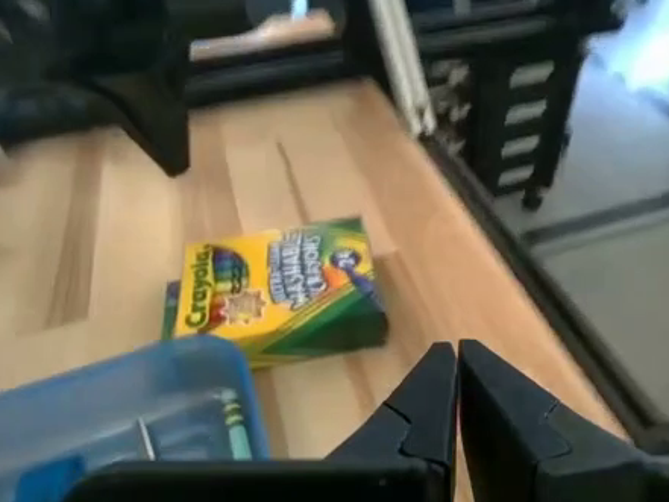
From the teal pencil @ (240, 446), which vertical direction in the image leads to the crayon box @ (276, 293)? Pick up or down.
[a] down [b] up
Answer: b
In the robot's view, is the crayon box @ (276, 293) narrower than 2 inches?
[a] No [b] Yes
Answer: a
